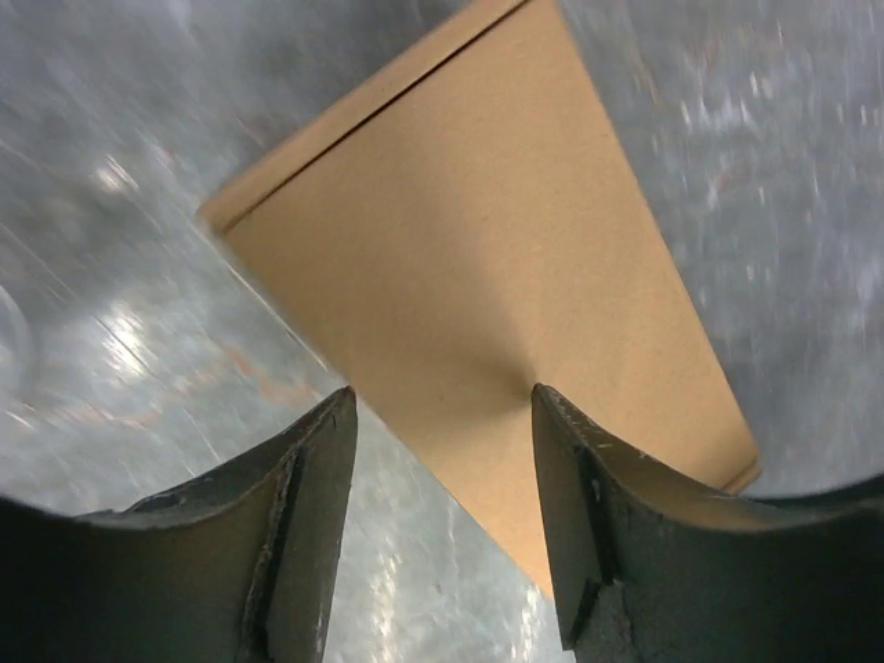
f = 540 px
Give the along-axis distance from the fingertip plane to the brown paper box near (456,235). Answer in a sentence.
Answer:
The approach depth from the fingertips to the brown paper box near (456,235) is about 26 mm.
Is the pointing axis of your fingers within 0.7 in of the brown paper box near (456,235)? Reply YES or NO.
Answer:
NO
